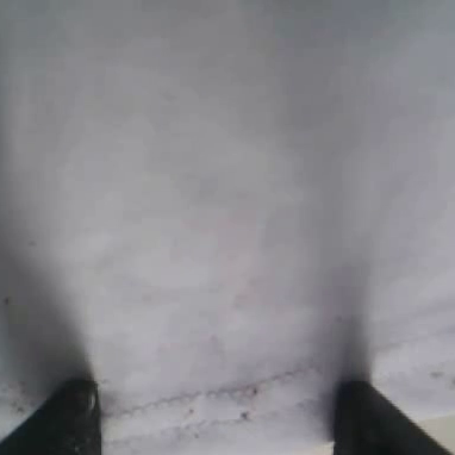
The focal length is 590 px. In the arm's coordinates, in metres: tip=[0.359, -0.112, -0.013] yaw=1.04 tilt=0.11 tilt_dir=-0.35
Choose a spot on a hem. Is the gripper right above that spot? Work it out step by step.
Hem: at (194, 416)
Where the gripper would land: (214, 418)
Gap right in the image ≈ -0.004 m
Gap up in the image ≈ 0.000 m
Image right, in the arm's axes = (cos(yaw), sin(yaw)) = (cos(1.04), sin(1.04)) = (0.506, 0.862)
Image up, in the arm's axes = (-sin(yaw), cos(yaw)) = (-0.862, 0.506)
Move = gap right × image right + gap up × image up = -0.004 × (0.506, 0.862) + 0.000 × (-0.862, 0.506) = (-0.002, -0.003) m
New position = tip + move = (0.359, -0.112) + (-0.002, -0.003) = (0.357, -0.115) m
Distance to move = √((-0.002)² + (-0.003)²) = 0.004 m
Lined up (within 0.02 m)? 0.004 < 0.02, so yes
